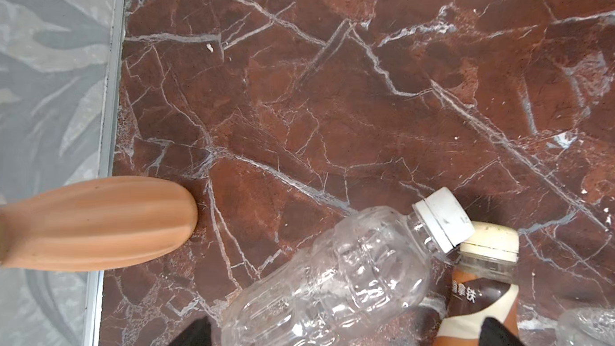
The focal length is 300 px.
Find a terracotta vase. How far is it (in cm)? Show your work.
Pixel: (102, 224)
Edges: (60, 188), (71, 270)
Apparent size = sqrt((71 - 60)**2 + (270 - 188)**2) = 83 px
Physical size ~ 4.5 cm
Distance = focal length * physical size / apparent size = 300 * 4.5 / 83 = 16.3 cm
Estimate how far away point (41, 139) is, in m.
0.299
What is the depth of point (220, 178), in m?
0.254
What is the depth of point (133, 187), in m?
0.206
